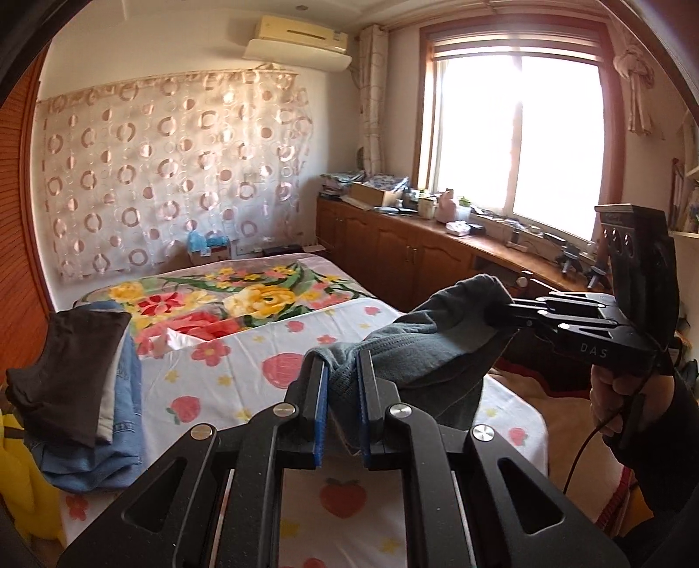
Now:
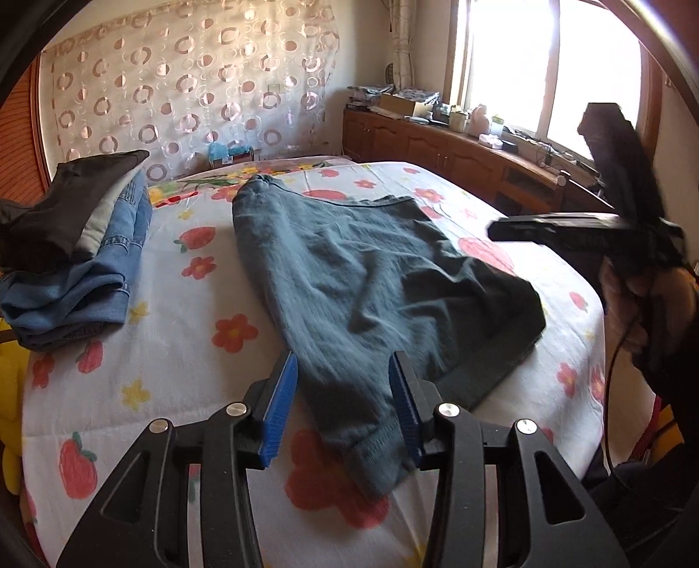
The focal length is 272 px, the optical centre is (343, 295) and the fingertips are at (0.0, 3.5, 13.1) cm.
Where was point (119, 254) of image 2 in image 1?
[129, 438]
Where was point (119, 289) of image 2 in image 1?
[135, 463]
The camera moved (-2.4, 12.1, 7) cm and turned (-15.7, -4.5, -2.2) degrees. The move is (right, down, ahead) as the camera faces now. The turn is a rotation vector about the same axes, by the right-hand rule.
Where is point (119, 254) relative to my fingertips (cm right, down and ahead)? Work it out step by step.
In image 1: (129, 438)
Lens distortion: too large to triangulate
Estimated depth ≈ 17.3 cm
Right of the camera ≈ -19.3 cm
Down from the camera ≈ -3.6 cm
From the fingertips = (right, down, depth) - fingertips = (-19.3, -3.6, 17.3) - (0.0, 3.5, 13.1) = (-19.3, -7.1, 4.2) cm
Between the fingers? no
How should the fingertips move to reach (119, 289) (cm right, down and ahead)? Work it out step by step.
In image 1: (135, 463)
Lens distortion: too large to triangulate
Estimated depth ≈ 17.4 cm
Right of the camera ≈ -19.2 cm
Down from the camera ≈ -0.5 cm
From the fingertips = (right, down, depth) - fingertips = (-19.2, -0.5, 17.4) - (0.0, 3.5, 13.1) = (-19.2, -4.0, 4.3) cm
Between the fingers? no
